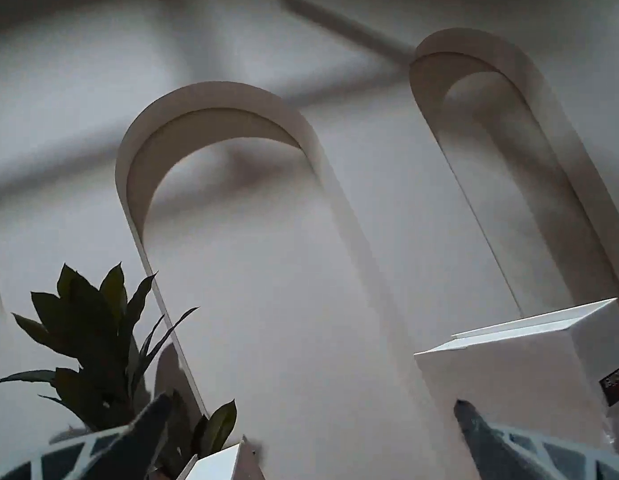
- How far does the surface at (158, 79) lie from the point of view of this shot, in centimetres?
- The camera is 174.3 centimetres from the surface at (158, 79).
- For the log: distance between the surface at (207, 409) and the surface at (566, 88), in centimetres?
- Roughly 229.6 centimetres.
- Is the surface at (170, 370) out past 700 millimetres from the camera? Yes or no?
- Yes
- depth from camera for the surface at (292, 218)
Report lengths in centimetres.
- Somewhere near 186.0 centimetres.
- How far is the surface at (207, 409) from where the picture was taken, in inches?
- The depth is 61.1 inches.
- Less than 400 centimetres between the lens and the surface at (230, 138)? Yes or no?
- Yes
